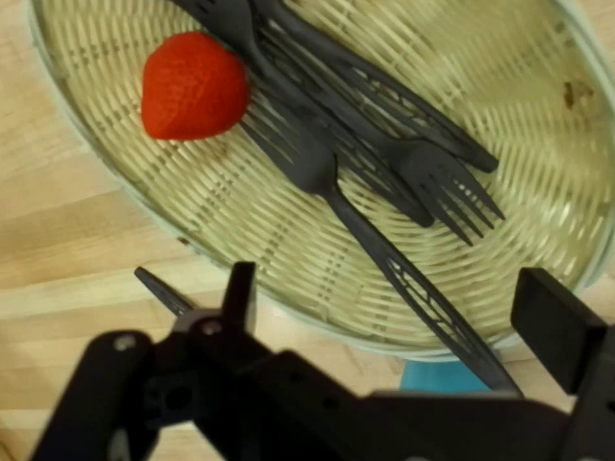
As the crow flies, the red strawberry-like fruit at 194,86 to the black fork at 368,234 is 3.7in.
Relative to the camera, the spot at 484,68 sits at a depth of 7.6in.
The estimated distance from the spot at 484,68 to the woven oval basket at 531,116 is 1.1in.
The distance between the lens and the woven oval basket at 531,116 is 7.7in.
